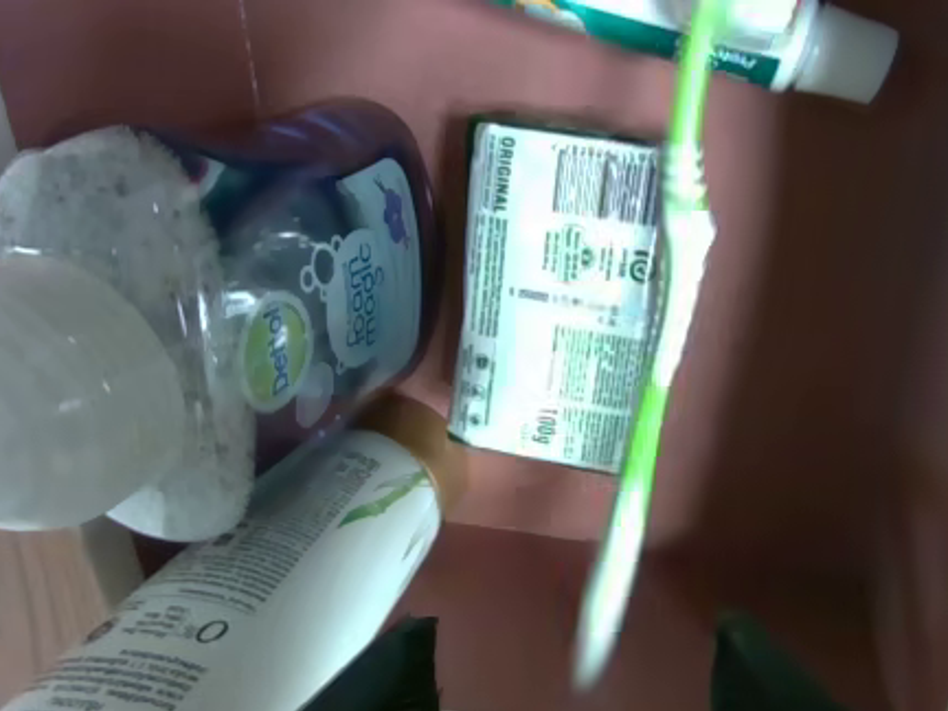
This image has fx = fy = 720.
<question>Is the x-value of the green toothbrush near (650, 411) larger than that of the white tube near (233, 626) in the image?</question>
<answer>yes</answer>
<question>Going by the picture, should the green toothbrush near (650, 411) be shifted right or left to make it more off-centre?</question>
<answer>right</answer>
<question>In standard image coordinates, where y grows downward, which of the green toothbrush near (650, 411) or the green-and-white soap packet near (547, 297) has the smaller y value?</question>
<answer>the green-and-white soap packet</answer>
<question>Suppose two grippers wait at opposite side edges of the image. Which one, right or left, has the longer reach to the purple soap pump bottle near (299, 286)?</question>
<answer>right</answer>
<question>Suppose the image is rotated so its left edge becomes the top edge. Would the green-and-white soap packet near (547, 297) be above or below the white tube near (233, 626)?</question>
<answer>below</answer>
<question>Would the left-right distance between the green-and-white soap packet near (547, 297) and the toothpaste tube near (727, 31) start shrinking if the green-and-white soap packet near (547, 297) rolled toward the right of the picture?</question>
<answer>yes</answer>
